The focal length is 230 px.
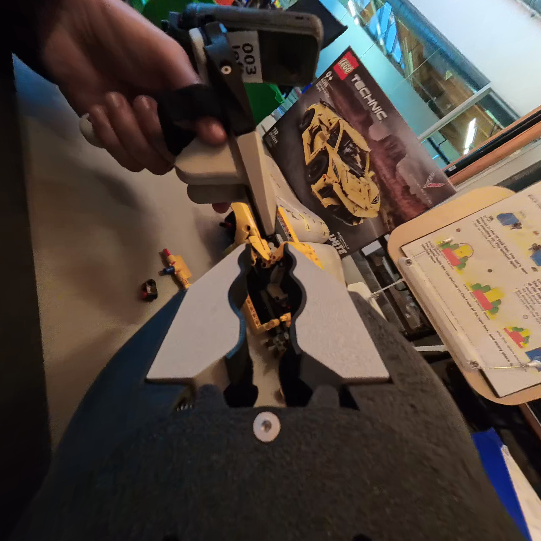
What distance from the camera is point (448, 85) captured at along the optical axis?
3.371 m

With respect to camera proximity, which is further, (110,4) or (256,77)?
(256,77)

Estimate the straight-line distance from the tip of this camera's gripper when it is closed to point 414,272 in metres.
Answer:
0.373

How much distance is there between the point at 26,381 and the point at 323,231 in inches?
18.14

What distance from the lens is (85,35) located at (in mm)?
148

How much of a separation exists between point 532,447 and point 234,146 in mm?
2191

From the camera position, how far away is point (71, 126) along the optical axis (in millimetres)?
203

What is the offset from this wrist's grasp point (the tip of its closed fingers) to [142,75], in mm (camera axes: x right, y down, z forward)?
(-88, -120, 5)

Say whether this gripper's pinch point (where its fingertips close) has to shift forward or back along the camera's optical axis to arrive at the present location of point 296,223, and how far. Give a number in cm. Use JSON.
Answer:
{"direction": "forward", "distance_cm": 23.7}

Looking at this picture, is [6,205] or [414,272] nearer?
[6,205]

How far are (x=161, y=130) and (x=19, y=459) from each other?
190 millimetres

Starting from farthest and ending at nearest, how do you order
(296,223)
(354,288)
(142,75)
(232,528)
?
(354,288)
(296,223)
(142,75)
(232,528)

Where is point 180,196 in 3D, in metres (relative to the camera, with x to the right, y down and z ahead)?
(-0.104, -0.085, 0.262)

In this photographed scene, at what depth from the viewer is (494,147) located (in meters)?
1.181

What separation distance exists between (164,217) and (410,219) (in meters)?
0.468

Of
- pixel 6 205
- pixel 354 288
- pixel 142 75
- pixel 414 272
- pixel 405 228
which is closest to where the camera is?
pixel 6 205

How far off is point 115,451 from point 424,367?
0.079m

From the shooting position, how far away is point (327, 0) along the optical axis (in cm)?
421.7

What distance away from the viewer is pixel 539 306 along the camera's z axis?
370 millimetres

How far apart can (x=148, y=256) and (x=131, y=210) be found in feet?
0.158

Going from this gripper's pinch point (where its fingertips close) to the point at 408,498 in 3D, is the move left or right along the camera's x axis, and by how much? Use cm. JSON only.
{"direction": "right", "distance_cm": 2.5}

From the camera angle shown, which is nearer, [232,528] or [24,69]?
[232,528]

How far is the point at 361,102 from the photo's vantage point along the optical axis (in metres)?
0.483

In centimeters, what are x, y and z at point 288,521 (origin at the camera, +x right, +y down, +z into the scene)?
(0.3, 4.2, 3.8)

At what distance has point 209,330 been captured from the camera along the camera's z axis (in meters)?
0.077

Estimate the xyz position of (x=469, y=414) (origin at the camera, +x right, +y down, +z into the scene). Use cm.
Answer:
(160.3, 115.9, 182.6)

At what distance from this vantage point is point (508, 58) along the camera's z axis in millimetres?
2724
